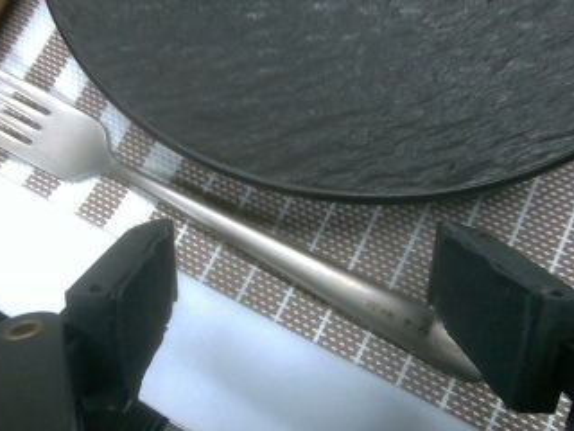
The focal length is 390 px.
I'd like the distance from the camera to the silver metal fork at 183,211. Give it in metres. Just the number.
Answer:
0.123
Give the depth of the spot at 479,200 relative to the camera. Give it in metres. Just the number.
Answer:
0.120
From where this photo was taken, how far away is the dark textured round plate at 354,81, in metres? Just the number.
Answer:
0.112
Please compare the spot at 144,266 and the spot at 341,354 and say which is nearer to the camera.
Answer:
spot at 144,266
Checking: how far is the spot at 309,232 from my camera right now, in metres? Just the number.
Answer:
0.120
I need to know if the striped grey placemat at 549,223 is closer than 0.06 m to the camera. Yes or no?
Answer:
No.
